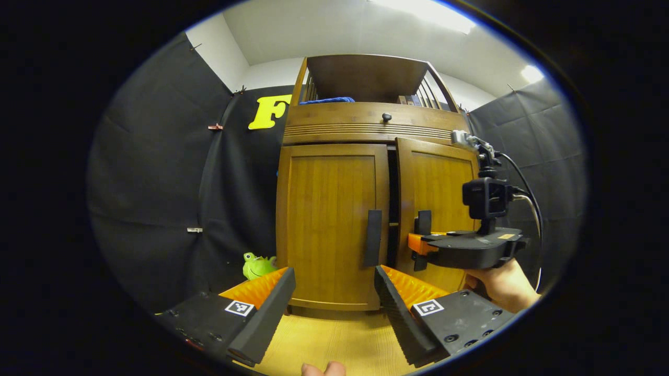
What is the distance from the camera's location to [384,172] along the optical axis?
0.398 meters

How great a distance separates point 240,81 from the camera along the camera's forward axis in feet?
3.521

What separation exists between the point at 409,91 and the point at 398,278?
1028 mm

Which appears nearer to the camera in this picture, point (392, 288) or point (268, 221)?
point (392, 288)

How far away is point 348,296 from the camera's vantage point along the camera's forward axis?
0.380 m

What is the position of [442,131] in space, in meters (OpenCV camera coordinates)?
(0.320, -0.194, 0.387)

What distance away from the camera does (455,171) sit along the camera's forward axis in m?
0.367

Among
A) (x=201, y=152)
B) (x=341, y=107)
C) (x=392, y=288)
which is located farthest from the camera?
(x=201, y=152)

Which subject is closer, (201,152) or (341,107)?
(341,107)

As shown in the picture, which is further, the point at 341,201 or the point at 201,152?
the point at 201,152

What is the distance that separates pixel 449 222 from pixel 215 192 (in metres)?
1.137

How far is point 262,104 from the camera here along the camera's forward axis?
0.978 m

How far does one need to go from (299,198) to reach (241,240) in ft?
2.421

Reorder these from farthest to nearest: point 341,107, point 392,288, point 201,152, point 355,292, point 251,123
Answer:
point 251,123
point 201,152
point 341,107
point 355,292
point 392,288

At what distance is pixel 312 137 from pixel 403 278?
41.6cm

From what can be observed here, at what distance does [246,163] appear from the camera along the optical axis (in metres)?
0.911

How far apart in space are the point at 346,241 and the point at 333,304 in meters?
0.240

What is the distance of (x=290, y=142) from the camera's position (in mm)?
432

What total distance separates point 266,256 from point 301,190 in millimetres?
716

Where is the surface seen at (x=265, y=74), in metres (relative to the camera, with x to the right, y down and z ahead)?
(-0.630, -1.213, 1.099)

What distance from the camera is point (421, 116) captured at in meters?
0.404

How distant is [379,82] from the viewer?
701 millimetres

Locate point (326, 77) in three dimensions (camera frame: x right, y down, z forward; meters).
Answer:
(-0.039, -0.681, 0.696)
